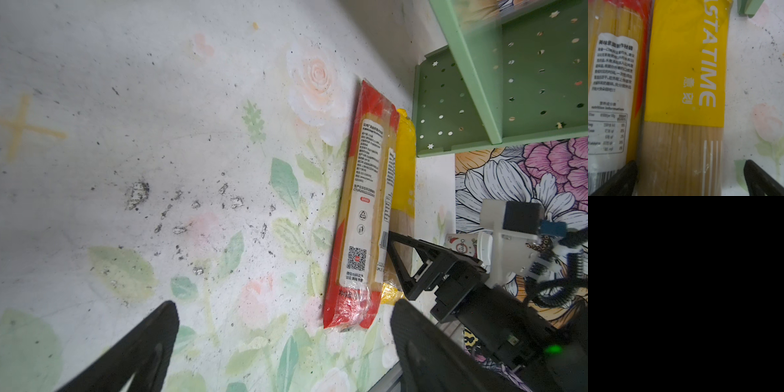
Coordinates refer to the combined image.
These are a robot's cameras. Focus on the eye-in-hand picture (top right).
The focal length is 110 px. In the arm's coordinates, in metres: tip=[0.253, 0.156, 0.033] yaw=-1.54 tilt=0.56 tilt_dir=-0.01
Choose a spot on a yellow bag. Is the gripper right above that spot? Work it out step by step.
Yellow bag: pixel (686, 68)
Where the gripper would land: (689, 166)
Offset right in the picture ≈ -0.004 m
Offset up in the picture ≈ 0.079 m
Picture right, in the arm's axes = (cos(yaw), sin(yaw)) = (cos(-1.54), sin(-1.54)) = (0.031, -1.000)
Picture up, in the arm's axes = (-sin(yaw), cos(yaw)) = (1.000, 0.031)
Move = offset right * picture right + offset up * picture up = -0.004 * (0.031, -1.000) + 0.079 * (1.000, 0.031) = (0.079, 0.006) m
Goal = tip + move = (0.253, 0.156) + (0.079, 0.006) = (0.332, 0.162) m
Length of the move = sqrt(0.079^2 + 0.006^2) = 0.079 m
Lined up (within 0.02 m)? 0.079 >= 0.02, so no
